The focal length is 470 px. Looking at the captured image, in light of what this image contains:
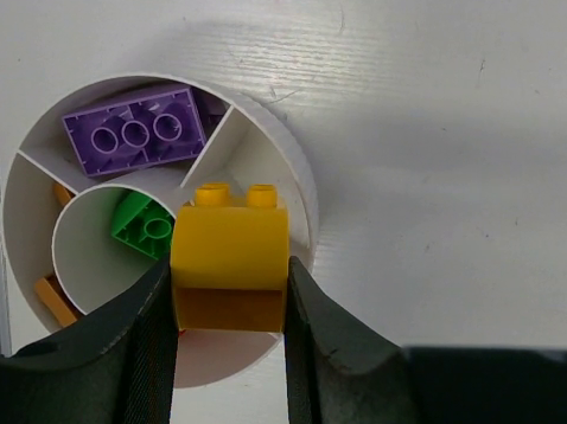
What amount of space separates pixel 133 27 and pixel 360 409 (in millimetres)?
280

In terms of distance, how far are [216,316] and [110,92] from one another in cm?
12.5

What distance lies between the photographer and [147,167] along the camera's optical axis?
21.4 cm

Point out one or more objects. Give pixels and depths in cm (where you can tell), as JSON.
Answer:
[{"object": "green brick", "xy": [145, 229], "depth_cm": 21.9}, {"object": "white round tub", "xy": [292, 173]}, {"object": "purple brick", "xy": [133, 129], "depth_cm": 21.1}, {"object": "orange brick", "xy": [53, 300], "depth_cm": 22.0}, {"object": "yellow brick", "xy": [230, 244], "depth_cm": 13.2}]

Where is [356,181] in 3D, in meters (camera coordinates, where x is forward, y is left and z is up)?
(0.279, -0.043, 0.018)

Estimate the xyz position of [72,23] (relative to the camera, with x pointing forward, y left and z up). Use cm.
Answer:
(28.0, 13.2, 11.9)

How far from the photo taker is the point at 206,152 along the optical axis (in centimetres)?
19.6

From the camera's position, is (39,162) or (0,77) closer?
(39,162)

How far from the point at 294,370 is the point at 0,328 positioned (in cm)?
33.3

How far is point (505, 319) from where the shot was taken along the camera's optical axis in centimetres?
28.6

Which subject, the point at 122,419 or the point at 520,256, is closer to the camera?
the point at 122,419

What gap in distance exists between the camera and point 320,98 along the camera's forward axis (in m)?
0.27

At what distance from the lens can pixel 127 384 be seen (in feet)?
0.26

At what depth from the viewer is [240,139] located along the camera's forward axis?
0.818 feet

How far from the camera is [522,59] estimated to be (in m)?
0.25

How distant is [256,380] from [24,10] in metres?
0.29

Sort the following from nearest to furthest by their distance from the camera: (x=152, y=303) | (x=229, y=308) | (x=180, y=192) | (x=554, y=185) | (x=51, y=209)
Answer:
(x=152, y=303), (x=229, y=308), (x=180, y=192), (x=51, y=209), (x=554, y=185)

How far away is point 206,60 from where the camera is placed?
0.899ft
